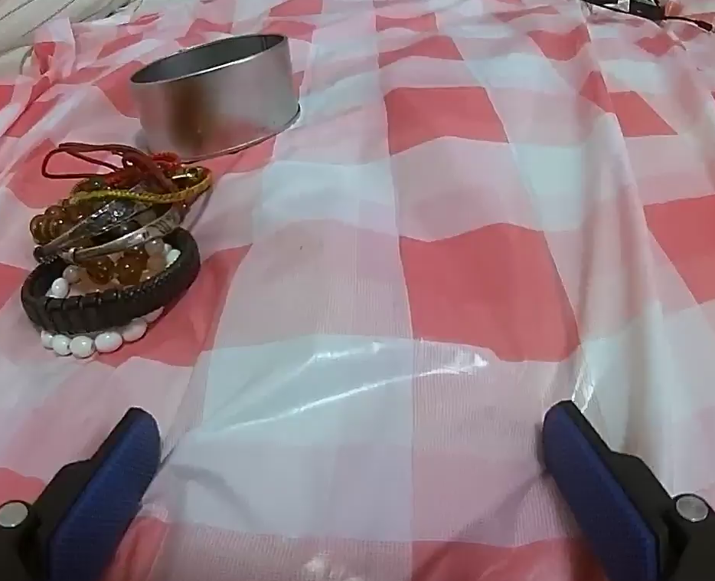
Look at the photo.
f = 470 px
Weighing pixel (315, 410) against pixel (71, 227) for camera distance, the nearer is pixel (315, 410).
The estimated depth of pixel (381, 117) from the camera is 23.0 cm.
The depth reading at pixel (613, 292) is 12.8 cm.
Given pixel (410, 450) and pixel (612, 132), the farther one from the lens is pixel (612, 132).
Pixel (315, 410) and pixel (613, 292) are 9.4 cm apart.
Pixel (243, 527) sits 9.1 cm from the camera.
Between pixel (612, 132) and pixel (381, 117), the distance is 11.4 cm.
